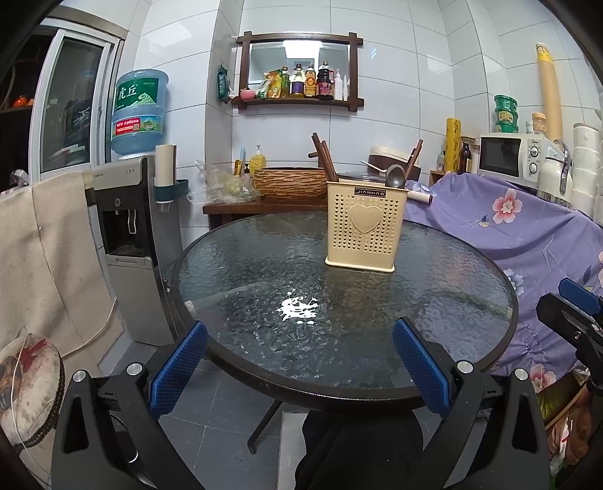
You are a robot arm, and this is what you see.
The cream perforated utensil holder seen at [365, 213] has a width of 0.131 metres.
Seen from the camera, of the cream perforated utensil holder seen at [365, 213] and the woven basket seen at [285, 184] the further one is the woven basket.
